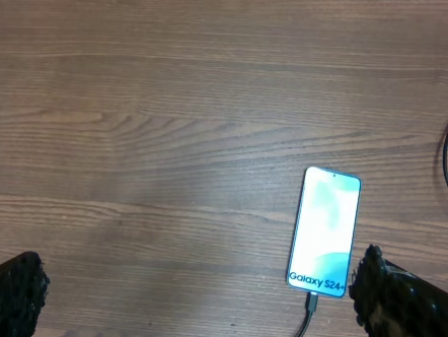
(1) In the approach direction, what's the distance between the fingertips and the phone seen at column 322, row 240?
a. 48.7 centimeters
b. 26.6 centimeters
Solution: b
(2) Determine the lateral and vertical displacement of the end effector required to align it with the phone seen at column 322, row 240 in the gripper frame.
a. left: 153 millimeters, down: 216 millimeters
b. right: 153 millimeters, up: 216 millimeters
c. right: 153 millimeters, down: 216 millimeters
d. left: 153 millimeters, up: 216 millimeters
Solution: c
